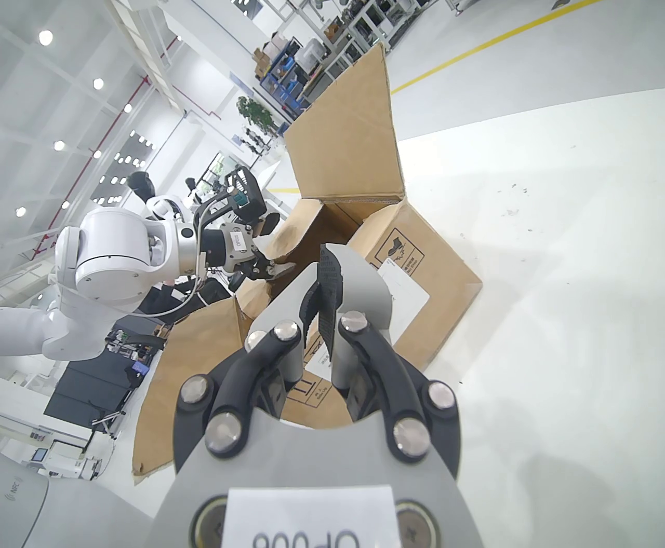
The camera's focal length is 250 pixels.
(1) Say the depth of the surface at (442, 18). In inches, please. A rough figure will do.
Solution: Around 112 in.
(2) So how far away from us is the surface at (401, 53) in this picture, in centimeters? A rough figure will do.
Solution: Around 344 cm.
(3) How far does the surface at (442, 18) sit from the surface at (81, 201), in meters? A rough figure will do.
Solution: Around 8.25 m.
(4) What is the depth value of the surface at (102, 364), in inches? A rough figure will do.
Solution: Around 162 in.
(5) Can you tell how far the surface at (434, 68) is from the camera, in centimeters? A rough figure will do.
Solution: Around 229 cm.
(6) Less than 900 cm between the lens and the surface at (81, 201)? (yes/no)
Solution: Yes.
